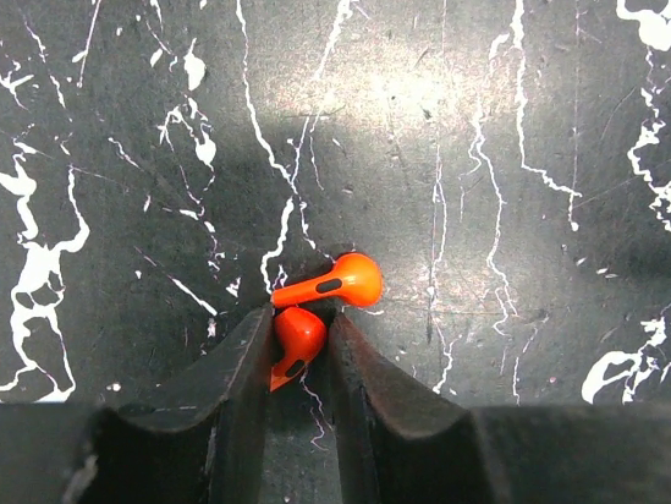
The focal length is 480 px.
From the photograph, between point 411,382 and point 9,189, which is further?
point 9,189

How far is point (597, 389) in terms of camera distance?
0.535 ft

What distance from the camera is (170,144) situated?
136mm

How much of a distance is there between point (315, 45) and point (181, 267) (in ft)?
0.247

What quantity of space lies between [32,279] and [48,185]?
0.030 meters

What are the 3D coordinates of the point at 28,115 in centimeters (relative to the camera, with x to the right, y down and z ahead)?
(-8.8, -3.9, 13.2)

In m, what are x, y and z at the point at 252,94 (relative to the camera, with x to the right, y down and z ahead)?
(-0.024, -0.045, 0.135)

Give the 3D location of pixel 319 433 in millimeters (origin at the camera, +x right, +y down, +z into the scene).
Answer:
(-5, 61, 159)

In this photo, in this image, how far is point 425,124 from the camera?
0.141 meters

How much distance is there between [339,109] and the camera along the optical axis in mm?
138

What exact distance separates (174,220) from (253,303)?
0.035 metres

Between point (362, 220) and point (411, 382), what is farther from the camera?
point (362, 220)

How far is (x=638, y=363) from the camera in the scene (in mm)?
162

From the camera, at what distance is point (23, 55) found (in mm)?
128

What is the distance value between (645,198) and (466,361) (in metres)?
0.074

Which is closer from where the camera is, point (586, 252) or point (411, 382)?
point (411, 382)

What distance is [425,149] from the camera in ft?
0.467

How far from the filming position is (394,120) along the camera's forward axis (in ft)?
0.459

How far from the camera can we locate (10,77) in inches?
5.08

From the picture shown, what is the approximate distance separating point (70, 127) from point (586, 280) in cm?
16.3
